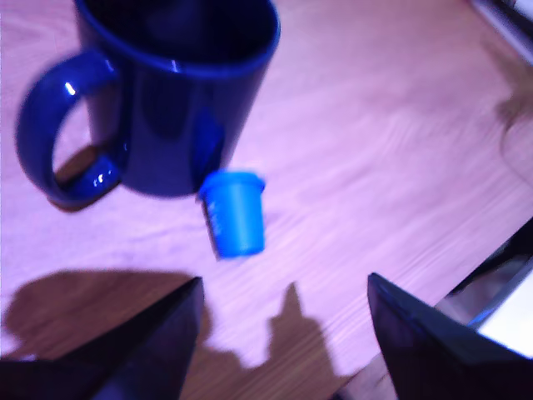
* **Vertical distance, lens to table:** 19 cm
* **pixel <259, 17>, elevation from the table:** 9 cm
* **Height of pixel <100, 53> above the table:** 9 cm
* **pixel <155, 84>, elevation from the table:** 9 cm
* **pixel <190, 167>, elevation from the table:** 3 cm
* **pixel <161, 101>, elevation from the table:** 8 cm
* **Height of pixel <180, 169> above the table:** 3 cm
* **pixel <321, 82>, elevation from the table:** 0 cm
